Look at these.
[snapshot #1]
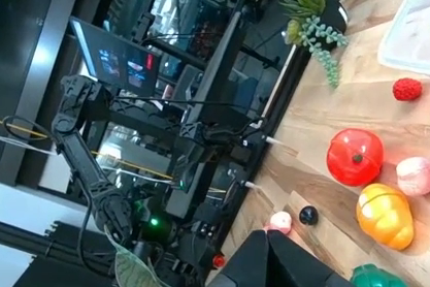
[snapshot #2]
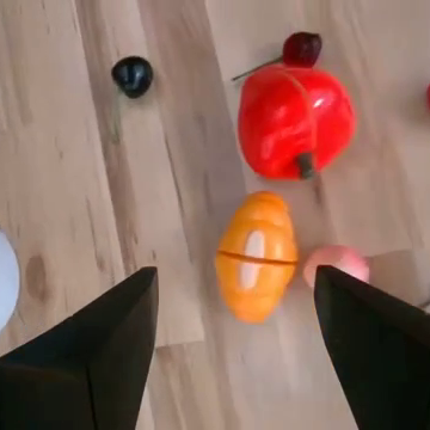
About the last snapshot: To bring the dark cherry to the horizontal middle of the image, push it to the left.
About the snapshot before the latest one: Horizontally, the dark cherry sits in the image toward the right.
